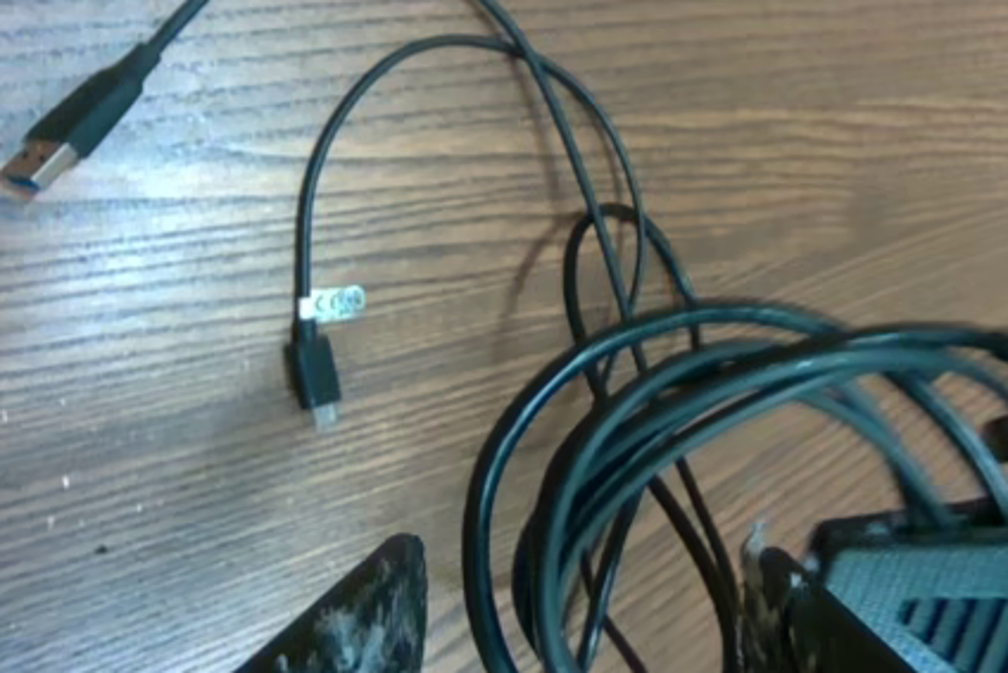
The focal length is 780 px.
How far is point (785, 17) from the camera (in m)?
0.37
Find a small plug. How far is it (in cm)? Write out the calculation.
Pixel: (67, 134)
Opposite edges: (12, 182), (156, 55)
Apparent size = √((156 - 12)² + (182 - 55)²) = 192 px
Actual size ≈ 4.9 cm
Distance from the camera = focal length × actual size / apparent size = 780 × 4.9 / 192 = 19.9 cm
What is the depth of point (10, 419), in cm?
19.6
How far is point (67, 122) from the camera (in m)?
0.20
